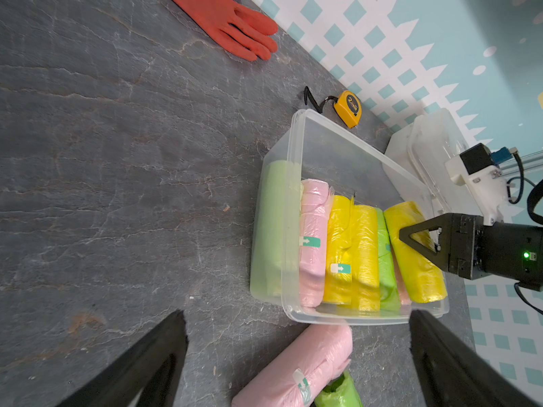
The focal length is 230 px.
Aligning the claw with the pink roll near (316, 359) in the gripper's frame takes 0.02 metres right and 0.15 metres down.
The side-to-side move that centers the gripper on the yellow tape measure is 0.10 metres right.
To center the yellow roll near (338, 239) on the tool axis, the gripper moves 0.05 metres right and 0.09 metres down.
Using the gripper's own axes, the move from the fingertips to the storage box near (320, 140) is 0.03 metres right, 0.02 metres up and 0.21 metres forward.
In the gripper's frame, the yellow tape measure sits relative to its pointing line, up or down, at 0.04 metres up.
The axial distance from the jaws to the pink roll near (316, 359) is 0.07 metres.
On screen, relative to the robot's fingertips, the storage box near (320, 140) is higher.
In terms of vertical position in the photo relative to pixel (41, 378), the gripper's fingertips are further up.
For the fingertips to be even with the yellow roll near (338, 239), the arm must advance 0.17 metres.
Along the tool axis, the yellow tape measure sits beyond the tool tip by 0.40 metres.
